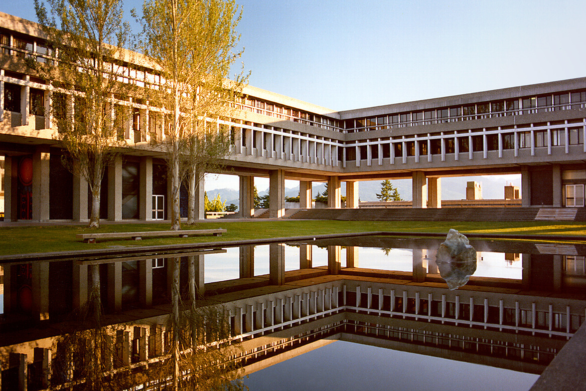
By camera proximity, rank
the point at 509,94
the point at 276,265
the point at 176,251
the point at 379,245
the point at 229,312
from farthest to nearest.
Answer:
the point at 509,94 → the point at 379,245 → the point at 176,251 → the point at 276,265 → the point at 229,312

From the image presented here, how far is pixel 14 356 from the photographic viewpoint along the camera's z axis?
5.10m

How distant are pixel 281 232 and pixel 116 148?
12.3 m

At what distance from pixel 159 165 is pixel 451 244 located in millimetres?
31636

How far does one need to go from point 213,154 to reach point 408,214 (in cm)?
2370

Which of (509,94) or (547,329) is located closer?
(547,329)

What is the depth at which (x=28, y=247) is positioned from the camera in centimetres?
1655

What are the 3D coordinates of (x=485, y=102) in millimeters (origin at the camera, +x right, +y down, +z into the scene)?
(21402, -10267, 50391)

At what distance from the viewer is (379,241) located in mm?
23750

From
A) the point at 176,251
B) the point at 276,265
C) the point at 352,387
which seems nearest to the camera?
the point at 352,387

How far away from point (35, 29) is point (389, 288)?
31.2 m

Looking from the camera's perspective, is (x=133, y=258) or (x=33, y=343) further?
(x=133, y=258)

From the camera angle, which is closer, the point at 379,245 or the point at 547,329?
the point at 547,329

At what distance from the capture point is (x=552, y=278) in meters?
10.9

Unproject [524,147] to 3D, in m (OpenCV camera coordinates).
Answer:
(23.39, -4.85, 45.82)

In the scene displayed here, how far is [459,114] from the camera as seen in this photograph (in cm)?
5251

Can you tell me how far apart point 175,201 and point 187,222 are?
4878 millimetres

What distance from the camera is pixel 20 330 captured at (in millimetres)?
6210

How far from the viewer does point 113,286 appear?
9.64 metres

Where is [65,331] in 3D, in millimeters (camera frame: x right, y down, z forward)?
(-3070, 1829, 6094)

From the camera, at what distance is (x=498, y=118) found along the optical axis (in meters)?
47.4

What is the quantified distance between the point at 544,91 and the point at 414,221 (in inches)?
799

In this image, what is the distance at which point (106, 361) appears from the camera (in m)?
4.89
